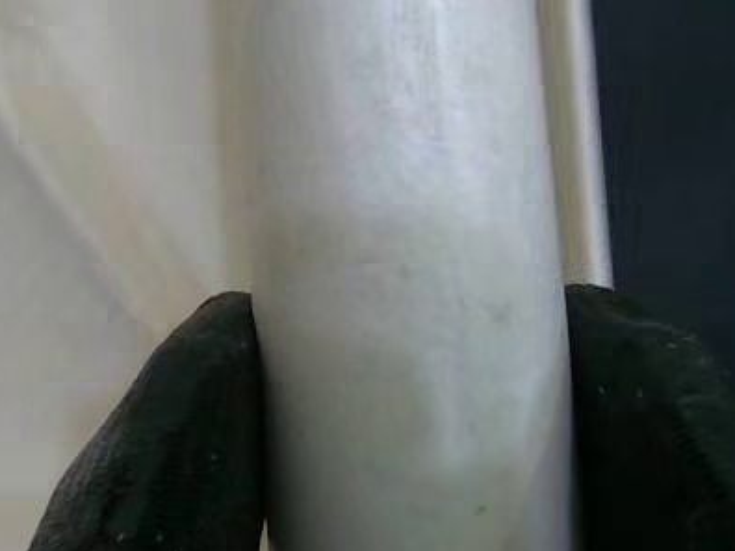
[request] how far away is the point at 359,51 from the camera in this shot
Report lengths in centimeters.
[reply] Looks like 7.7cm.
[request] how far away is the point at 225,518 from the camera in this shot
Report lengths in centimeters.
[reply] Looks like 7.2cm.
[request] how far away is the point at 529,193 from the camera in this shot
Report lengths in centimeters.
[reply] Looks like 8.0cm.
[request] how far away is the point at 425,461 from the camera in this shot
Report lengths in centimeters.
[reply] Looks like 7.6cm.
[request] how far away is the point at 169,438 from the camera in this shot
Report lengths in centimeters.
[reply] Looks like 6.9cm.
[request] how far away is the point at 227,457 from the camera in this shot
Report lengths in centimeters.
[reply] Looks like 7.3cm.
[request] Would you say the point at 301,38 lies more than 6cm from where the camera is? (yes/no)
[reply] yes
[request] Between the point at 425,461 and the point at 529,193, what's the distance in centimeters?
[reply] About 3.0cm apart.
